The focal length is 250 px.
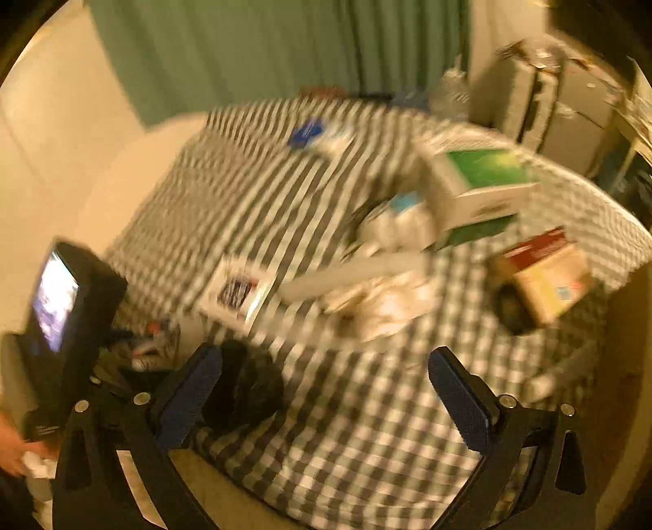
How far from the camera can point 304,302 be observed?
0.203 m

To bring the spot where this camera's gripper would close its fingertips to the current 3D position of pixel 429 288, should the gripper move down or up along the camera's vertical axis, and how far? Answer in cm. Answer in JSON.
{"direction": "up", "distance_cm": 2.5}

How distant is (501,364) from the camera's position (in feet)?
0.483

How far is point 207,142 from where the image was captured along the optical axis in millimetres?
364

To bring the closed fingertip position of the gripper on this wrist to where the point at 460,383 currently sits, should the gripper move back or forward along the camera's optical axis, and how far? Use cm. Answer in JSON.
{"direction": "back", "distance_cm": 5.2}

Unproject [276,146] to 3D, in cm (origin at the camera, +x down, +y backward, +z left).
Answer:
(-17.4, -31.1, 6.6)

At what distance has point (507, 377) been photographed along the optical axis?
0.141 m

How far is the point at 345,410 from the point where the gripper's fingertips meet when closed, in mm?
66

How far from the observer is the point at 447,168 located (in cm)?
15.2

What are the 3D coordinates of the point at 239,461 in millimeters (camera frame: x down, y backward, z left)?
(143, -144, 65)

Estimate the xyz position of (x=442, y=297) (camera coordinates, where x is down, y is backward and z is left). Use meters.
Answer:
(0.020, -0.183, -0.093)

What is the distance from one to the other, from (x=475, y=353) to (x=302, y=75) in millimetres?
1580

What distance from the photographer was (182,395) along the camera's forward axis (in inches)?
2.78

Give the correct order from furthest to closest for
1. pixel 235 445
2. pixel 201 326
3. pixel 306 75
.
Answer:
pixel 306 75 > pixel 201 326 > pixel 235 445

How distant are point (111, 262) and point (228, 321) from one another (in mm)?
265

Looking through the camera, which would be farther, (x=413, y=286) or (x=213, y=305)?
(x=213, y=305)

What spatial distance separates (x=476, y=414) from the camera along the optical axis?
0.064 meters

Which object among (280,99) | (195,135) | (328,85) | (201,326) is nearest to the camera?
(201,326)

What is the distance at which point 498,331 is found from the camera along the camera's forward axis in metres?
0.160

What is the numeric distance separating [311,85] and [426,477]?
1755 millimetres

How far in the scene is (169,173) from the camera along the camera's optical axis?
0.356 m

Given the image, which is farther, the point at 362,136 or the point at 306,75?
the point at 306,75

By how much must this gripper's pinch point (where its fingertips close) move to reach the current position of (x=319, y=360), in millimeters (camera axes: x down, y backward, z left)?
(28, -49, 5)

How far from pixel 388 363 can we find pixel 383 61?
6.487 feet

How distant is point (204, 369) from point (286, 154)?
0.284 metres

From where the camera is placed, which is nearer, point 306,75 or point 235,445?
point 235,445

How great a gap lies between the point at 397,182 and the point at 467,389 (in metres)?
0.221
